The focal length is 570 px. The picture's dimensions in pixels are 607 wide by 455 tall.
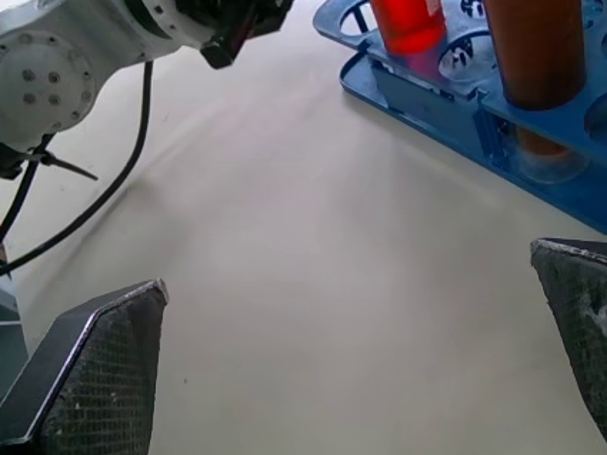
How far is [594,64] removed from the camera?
20.1cm

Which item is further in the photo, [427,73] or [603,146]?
[427,73]

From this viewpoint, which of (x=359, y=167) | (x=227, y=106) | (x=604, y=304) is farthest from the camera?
(x=227, y=106)

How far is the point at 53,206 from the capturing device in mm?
366

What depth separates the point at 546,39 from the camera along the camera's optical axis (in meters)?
0.18

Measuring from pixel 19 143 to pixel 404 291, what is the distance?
200 millimetres

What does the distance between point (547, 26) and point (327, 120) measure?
15.2 centimetres

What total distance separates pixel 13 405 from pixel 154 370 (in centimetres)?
3.2

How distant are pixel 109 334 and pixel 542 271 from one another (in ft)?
0.23

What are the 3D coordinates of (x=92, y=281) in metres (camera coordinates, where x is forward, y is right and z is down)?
(0.307, -0.116, 0.030)

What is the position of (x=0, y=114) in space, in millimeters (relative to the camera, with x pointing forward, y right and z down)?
(264, -141, -53)

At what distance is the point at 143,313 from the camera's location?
0.09 metres

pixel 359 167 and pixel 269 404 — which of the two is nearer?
pixel 269 404

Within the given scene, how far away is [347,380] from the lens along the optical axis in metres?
0.22

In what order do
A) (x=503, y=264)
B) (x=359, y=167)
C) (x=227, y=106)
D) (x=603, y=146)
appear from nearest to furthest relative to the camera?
(x=603, y=146)
(x=503, y=264)
(x=359, y=167)
(x=227, y=106)

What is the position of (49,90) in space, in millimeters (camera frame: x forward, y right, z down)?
(262, -117, -63)

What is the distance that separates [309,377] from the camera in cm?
22.4

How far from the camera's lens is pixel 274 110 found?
338mm

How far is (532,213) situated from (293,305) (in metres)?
0.11

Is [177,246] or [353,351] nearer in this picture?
[353,351]

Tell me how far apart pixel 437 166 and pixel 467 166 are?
1.4 cm

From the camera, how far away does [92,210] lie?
13.59 inches

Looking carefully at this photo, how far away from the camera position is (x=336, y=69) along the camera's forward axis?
0.34m
